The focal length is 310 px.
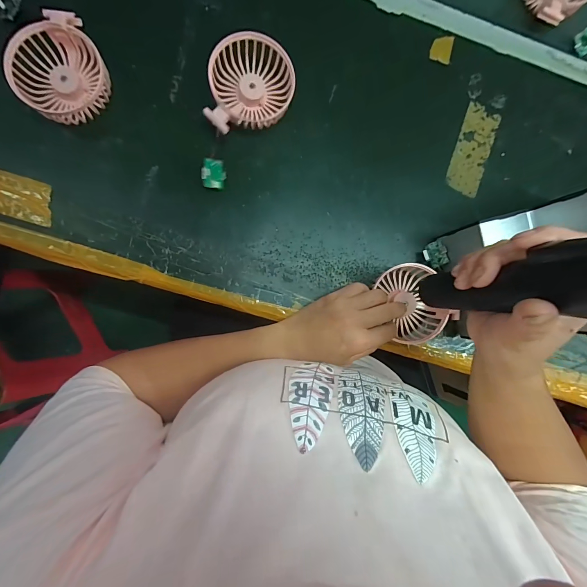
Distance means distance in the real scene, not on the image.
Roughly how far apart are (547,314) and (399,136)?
29.2cm

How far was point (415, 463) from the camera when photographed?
0.753 feet

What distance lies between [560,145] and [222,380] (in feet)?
1.638

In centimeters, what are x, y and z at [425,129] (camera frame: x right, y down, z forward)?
(16.1, -19.8, 38.3)

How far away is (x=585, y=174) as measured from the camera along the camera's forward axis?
0.405 metres

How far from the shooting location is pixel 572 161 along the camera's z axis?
0.406 meters

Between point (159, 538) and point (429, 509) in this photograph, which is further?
point (429, 509)

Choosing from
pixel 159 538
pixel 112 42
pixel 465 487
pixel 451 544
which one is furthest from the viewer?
pixel 112 42

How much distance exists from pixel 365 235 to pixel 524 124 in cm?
24.5

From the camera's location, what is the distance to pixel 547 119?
39.7cm

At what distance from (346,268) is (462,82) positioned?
27.3 cm

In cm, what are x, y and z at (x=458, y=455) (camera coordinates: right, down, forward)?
(13.0, 12.9, 24.3)

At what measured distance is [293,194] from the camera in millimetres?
366

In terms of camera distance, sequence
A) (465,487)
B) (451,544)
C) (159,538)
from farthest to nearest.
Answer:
(465,487)
(451,544)
(159,538)

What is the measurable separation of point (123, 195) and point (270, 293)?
196mm

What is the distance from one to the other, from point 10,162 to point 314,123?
33.7 cm

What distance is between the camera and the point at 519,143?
0.391 meters

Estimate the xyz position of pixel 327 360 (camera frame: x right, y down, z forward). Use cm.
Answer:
(3.5, 6.9, 31.6)

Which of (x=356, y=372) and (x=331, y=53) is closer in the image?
(x=356, y=372)

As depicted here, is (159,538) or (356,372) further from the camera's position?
(356,372)

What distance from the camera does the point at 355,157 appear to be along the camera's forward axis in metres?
0.373

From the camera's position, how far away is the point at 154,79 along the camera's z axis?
34.9cm

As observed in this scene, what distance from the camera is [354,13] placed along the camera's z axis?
379 mm
